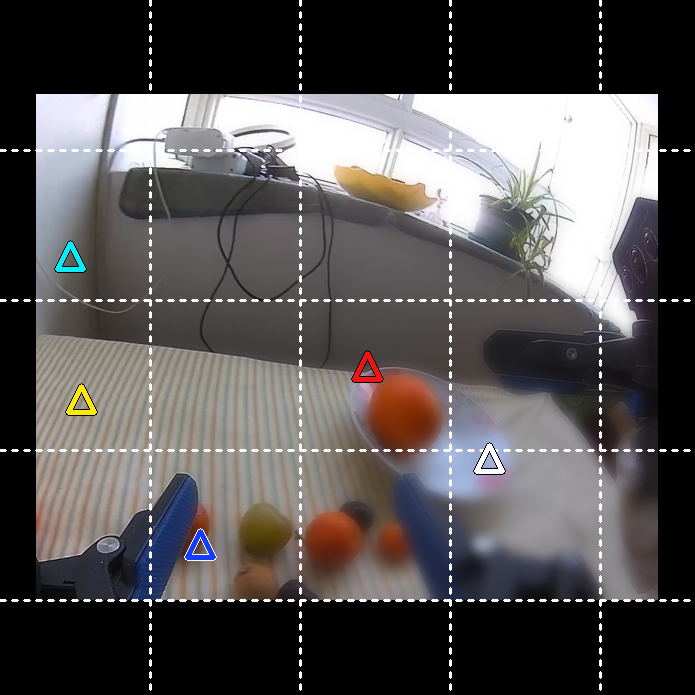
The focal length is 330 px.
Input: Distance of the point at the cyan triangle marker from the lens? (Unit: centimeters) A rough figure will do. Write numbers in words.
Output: Thirty-three centimetres.
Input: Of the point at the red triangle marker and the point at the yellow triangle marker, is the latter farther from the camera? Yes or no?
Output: No.
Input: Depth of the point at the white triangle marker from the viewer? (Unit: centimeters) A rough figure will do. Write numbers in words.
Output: Thirty centimetres.
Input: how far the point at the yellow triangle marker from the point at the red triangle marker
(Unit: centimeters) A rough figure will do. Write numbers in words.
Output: Fifty-one centimetres.
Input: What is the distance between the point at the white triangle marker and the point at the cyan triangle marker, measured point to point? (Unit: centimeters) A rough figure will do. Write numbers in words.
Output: Fifty-nine centimetres.
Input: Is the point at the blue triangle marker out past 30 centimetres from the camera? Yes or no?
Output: No.
